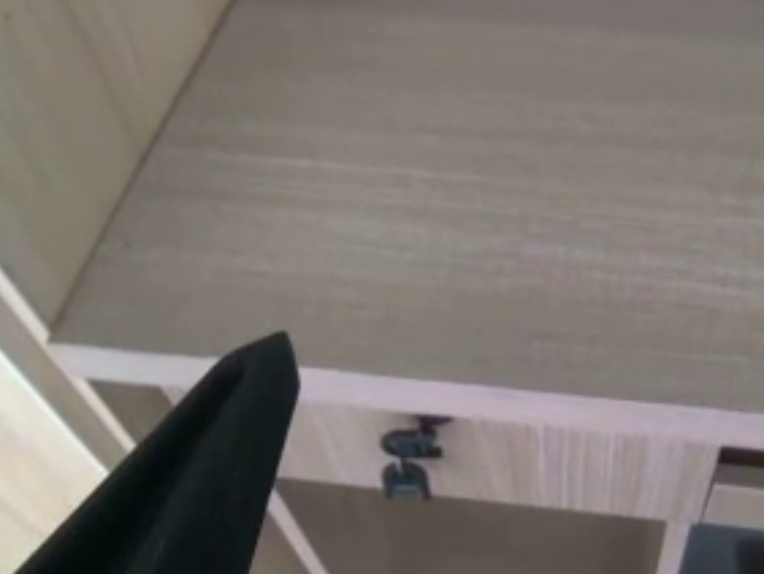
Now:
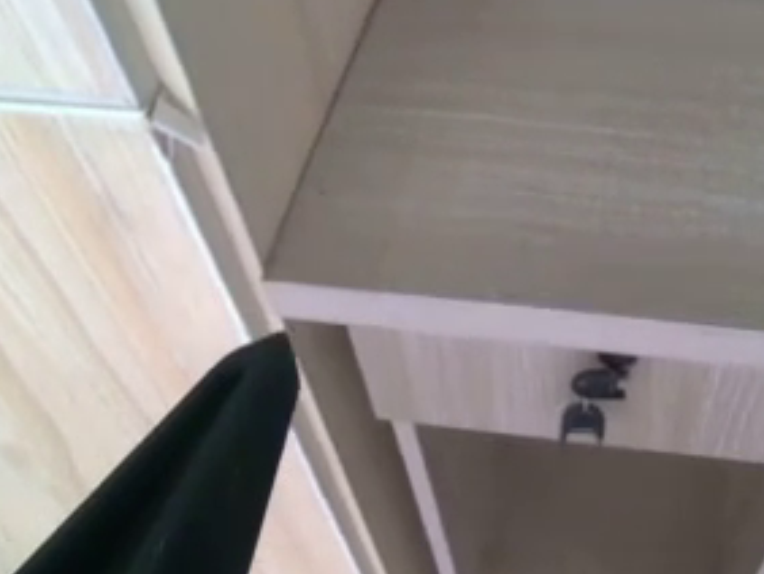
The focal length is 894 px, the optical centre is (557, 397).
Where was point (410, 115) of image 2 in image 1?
[228, 160]
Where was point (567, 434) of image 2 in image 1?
[392, 490]
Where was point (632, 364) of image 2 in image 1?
[444, 424]
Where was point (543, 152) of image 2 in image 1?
[360, 200]
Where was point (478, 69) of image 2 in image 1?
[306, 110]
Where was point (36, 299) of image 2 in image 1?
out of view
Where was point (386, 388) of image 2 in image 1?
hidden
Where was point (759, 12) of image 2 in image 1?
[610, 45]
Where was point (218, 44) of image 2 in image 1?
out of view
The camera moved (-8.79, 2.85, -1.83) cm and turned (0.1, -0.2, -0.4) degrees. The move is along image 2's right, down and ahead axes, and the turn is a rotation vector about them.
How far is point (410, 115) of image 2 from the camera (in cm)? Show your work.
In image 1: (228, 160)
Lens distortion: small
Without the rotation = (228, 160) rotated by (-0.1, 0.2, 0.4) degrees = (233, 160)
Shift in x = 233 - 410 = -177 px
Pixels from centre = 233 - 557 = -324 px
Depth = (focal length * move right - pixels from centre * move ahead) / shift = (894 * (-8.79) - (-324) * (-1.83)) / (-177) = (-7858.26 - 592.92) / (-177) = -8451.18 / (-177) = 47.7 cm
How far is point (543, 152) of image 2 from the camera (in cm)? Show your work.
In image 1: (360, 200)
Lens distortion: small
Without the rotation = (360, 200) rotated by (-0.1, 0.2, 0.4) degrees = (365, 200)
Shift in x = 365 - 543 = -178 px
Pixels from centre = 365 - 557 = -192 px
Depth = (focal length * move right - pixels from centre * move ahead) / shift = (894 * (-8.79) - (-192) * (-1.83)) / (-178) = (-7858.26 - 351.36) / (-178) = -8209.62 / (-178) = 46.1 cm
